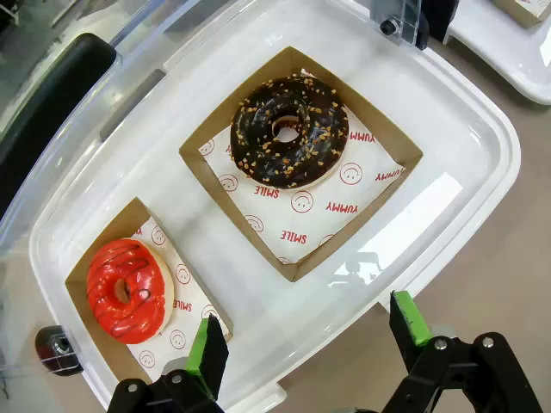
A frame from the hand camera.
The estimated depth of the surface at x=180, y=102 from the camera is 288 mm.
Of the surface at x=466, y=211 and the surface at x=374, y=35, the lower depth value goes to the surface at x=466, y=211.
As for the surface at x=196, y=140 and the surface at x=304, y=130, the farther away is the surface at x=196, y=140.
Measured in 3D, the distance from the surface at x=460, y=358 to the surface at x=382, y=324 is 142 mm.
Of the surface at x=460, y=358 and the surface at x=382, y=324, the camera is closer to the surface at x=460, y=358.
